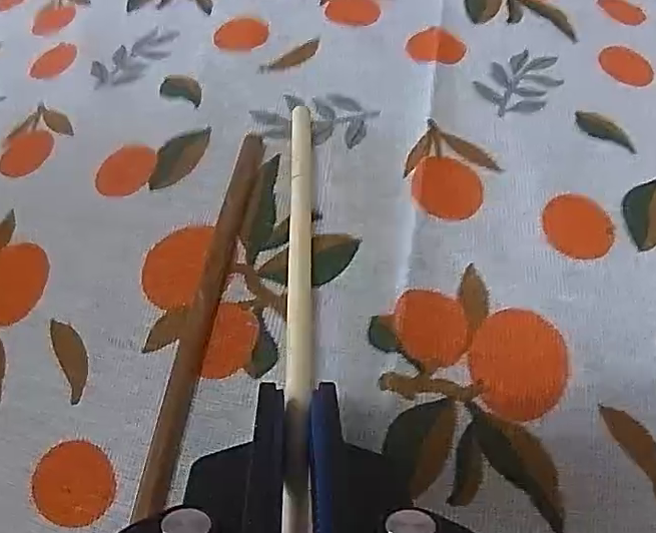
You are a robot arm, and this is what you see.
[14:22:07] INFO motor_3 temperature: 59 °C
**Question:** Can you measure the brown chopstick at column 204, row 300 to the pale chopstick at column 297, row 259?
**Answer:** 26mm

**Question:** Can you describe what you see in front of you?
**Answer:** I see two thin sticks, one pale and one brown, on a white cloth printed with oranges and leaves. The pale stick is between my gripper's dark fingers, and the brown one lies to its left at a slight angle.

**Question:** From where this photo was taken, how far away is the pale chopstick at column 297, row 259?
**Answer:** 153mm

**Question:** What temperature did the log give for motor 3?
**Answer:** 59 °C

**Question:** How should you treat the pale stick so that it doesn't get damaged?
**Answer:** Gently, without bending it

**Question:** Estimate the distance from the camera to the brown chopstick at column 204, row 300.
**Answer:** 153mm

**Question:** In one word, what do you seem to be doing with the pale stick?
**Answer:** Grasping

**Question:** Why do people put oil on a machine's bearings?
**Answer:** Oil reduces friction and wear between the moving parts.

